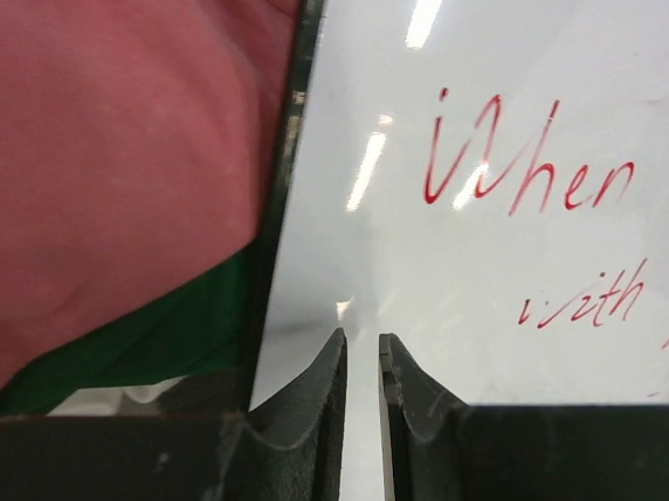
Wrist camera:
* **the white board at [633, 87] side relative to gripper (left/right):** Right.
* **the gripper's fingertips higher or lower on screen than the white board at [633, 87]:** Lower.
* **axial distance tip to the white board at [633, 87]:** 8.1 cm.
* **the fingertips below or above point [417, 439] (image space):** Above.
